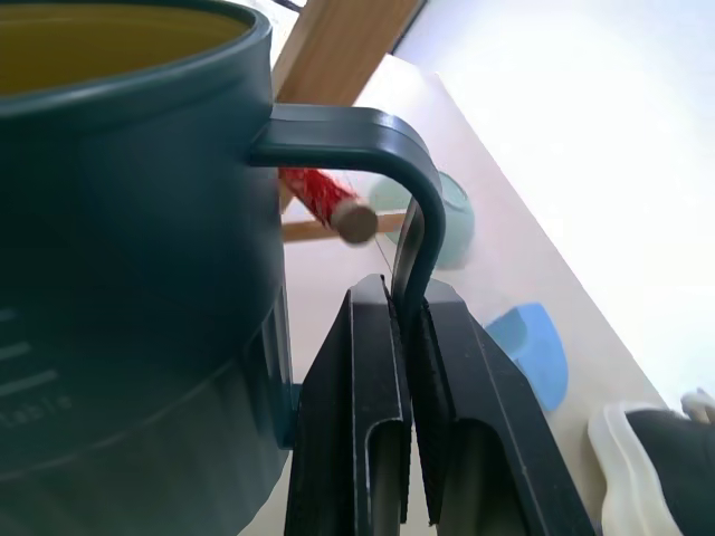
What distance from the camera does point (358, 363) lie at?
6.5 centimetres

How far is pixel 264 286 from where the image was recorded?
7.5 cm

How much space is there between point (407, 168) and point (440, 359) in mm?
29

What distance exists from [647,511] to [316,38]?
34.2 centimetres

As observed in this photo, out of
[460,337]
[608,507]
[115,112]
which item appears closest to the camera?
[115,112]

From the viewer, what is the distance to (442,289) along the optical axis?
8.1 centimetres

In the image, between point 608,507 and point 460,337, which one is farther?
point 608,507

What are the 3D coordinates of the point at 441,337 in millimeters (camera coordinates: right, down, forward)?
(14, 11, 69)

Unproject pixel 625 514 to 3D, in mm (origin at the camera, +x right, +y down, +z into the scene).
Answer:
(179, 162, 286)

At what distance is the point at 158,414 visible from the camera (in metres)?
0.070

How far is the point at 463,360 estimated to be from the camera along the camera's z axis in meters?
0.065

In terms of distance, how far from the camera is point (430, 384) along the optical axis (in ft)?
0.214

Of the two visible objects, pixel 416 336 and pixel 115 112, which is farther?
pixel 416 336

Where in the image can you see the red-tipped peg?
(330, 202)

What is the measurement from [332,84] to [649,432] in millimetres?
360

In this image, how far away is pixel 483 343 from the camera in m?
0.069

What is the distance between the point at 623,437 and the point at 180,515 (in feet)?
1.191

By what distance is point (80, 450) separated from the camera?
6.7 centimetres
